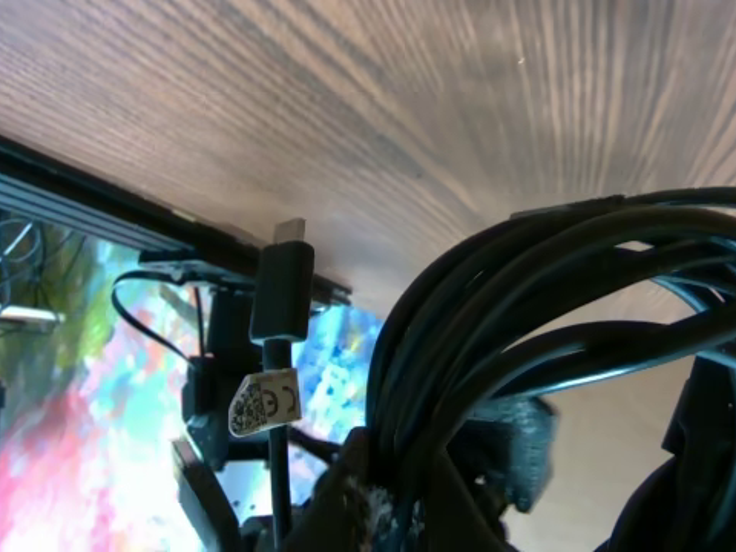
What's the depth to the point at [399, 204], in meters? 0.303 meters
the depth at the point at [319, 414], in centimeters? 102.0 centimeters
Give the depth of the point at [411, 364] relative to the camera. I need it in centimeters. 8.9 centimeters
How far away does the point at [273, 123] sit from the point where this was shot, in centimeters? 22.1 centimeters
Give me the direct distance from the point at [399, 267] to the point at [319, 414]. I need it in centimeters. 64.4 centimeters
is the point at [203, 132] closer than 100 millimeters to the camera No
